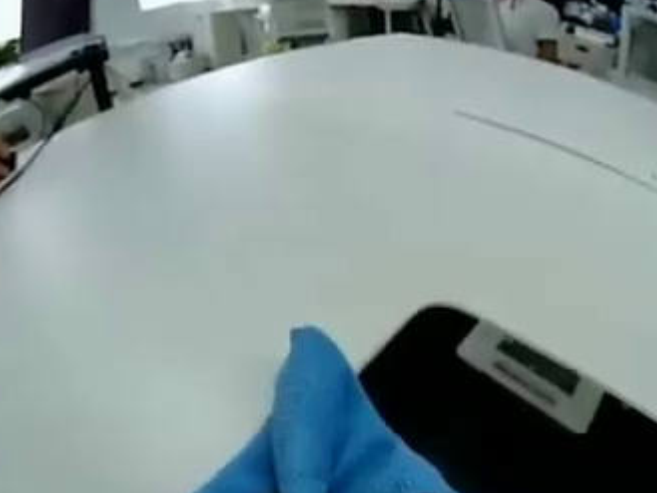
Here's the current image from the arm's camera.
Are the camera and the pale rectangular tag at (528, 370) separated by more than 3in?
Yes.
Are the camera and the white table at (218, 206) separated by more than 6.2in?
Yes.
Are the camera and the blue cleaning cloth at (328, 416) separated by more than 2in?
Yes.
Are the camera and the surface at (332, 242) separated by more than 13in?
No.
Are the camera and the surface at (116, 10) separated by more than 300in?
No.
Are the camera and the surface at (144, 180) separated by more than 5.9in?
Yes.
